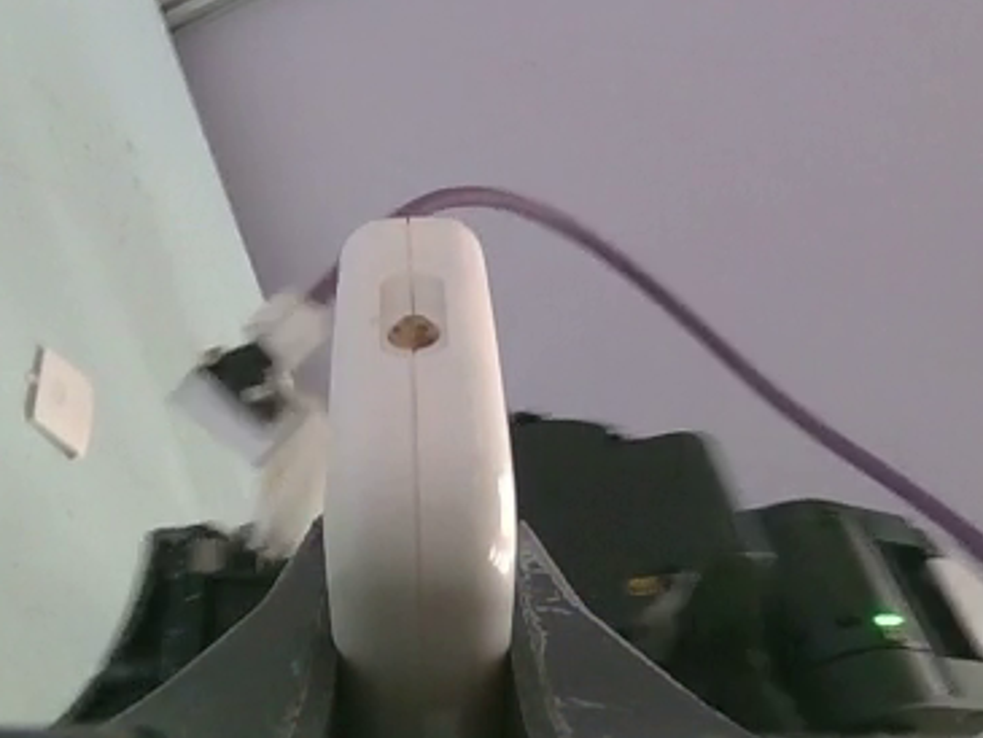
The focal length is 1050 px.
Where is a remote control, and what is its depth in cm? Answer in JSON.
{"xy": [418, 381], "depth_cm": 10.5}
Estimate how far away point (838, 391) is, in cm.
82.4
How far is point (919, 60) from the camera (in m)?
0.830
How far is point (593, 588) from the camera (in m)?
0.221
